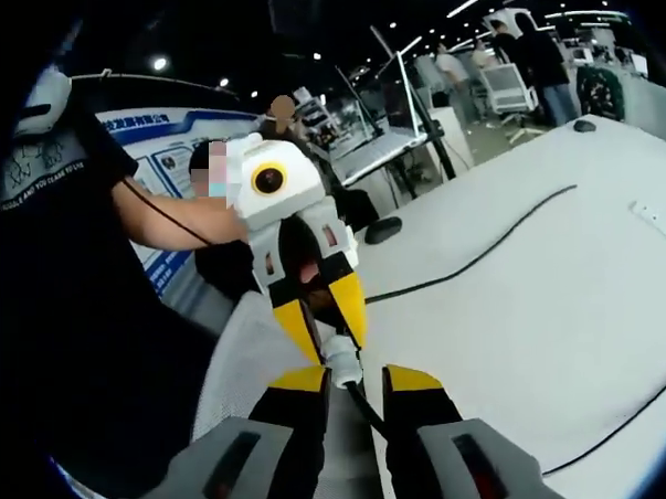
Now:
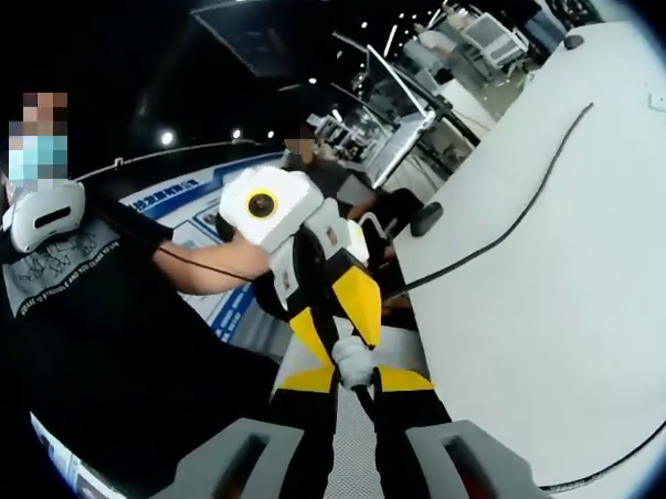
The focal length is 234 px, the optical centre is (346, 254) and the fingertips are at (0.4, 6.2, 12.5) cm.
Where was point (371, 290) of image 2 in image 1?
[362, 298]
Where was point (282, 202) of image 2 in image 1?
[289, 184]
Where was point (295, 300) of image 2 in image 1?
[279, 289]
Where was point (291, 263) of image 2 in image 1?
[276, 248]
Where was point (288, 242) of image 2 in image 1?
[275, 225]
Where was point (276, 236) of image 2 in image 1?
[267, 216]
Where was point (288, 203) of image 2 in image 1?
[295, 188]
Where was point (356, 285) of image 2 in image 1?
[354, 292]
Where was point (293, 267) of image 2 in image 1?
[278, 253]
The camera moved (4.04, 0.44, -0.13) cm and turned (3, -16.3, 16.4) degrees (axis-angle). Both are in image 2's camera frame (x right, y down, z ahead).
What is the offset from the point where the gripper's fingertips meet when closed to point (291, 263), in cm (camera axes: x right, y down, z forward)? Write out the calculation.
Same point in image 1: (276, 248)
Lens distortion: small
Corrected for the turn = (276, 248) rotated by (-3, 16.3, -16.4) degrees = (346, 270)
Parallax in x = 346 - 291 = 55 px
Pixels from centre = 346 - 346 = 0 px
Depth = (focal length * move right - pixels from centre * move ahead) / parallax = (234 * 4.04 - 0 * (-0.13)) / 55 = (945.36 - 0) / 55 = 945.36 / 55 = 17.2 cm
Right of the camera ≈ -4.2 cm
Down from the camera ≈ 0.7 cm
Offset = (right, down, depth) - fingertips = (-4.2, 0.7, 17.2) - (0.4, 6.2, 12.5) = (-4.6, -5.5, 4.7) cm
If I closed now, would that point be between the fingertips? no
